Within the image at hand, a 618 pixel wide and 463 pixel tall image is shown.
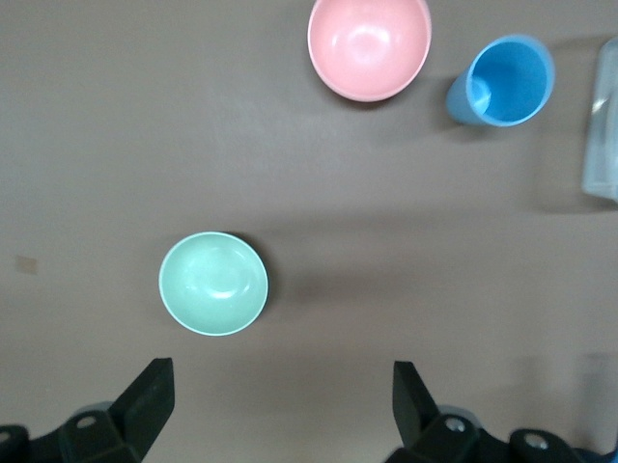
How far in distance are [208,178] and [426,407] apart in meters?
0.44

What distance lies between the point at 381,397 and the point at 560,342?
0.27m

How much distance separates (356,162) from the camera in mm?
490

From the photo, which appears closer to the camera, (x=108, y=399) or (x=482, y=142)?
(x=482, y=142)

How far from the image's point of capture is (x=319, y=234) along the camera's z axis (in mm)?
508

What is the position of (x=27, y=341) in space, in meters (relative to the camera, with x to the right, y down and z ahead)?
(-0.416, 0.160, 0.542)

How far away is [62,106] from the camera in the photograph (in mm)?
483

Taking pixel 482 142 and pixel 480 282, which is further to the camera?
pixel 480 282

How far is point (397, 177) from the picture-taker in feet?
1.61

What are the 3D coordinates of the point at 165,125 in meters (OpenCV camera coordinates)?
(-0.190, -0.140, 0.485)

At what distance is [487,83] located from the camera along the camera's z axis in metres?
0.47

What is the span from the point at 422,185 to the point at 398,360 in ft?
0.82

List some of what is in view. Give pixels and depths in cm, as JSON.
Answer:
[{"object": "blue cup", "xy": [505, 81], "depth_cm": 43.4}, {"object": "pink bowl", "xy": [369, 47], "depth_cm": 45.6}, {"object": "green bowl", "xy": [213, 284], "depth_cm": 51.8}]

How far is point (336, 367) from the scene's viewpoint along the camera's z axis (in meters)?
0.54

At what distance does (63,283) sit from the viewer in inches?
20.70

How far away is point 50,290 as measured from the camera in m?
0.53

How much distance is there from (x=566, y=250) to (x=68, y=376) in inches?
29.03
